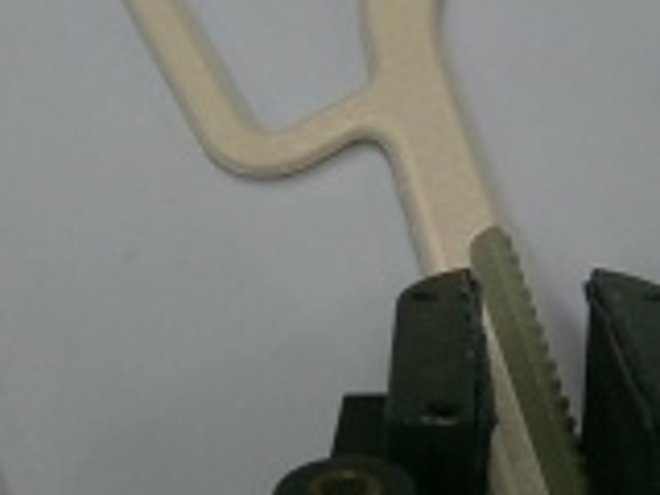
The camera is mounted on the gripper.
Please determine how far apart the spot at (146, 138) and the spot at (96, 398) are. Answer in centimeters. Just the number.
3.6
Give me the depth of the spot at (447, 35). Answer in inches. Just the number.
4.9
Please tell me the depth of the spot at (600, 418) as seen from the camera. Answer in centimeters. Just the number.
8.7
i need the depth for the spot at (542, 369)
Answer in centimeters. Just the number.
9.5
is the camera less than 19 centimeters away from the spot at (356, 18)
yep
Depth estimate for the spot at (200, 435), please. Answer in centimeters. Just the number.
10.2
